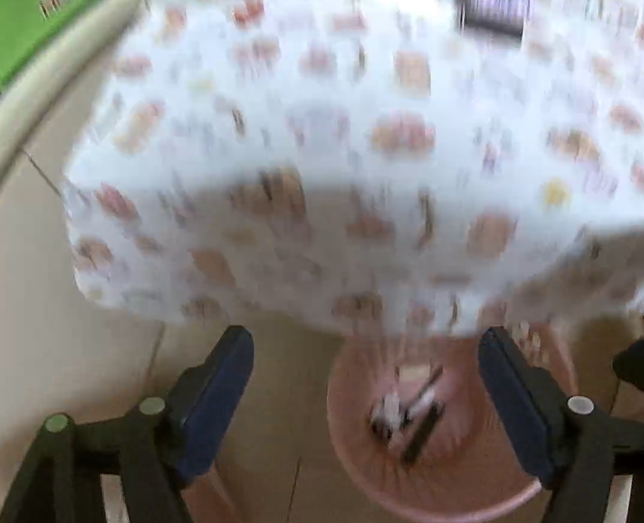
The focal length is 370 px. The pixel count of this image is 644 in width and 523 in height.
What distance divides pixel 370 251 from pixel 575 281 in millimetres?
140

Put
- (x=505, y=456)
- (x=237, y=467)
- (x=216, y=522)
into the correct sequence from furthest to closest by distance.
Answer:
1. (x=237, y=467)
2. (x=216, y=522)
3. (x=505, y=456)

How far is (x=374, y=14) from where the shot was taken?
0.231 metres

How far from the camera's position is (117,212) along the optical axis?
19.3cm

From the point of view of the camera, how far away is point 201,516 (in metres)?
0.368

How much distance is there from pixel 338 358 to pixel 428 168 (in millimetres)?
216

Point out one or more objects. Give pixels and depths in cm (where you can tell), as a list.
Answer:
- pink basket [466,508]: 26.2 cm
- pale floor [40,310]
- patterned tablecloth [400,100]: 18.3 cm

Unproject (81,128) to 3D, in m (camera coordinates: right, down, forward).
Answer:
(-0.248, -0.126, 0.296)

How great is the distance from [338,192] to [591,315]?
23.2 centimetres

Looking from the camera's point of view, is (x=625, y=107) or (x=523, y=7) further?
(x=523, y=7)

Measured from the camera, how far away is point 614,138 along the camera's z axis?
162mm

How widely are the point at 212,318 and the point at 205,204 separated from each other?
0.197 metres

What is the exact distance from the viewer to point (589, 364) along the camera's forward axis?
474 millimetres

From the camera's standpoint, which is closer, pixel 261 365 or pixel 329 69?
pixel 329 69

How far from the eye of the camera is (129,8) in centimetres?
29.4

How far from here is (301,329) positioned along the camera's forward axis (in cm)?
55.5

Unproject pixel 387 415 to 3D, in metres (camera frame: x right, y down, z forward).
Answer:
(0.088, 0.221, 0.487)

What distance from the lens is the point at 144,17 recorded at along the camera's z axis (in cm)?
24.2
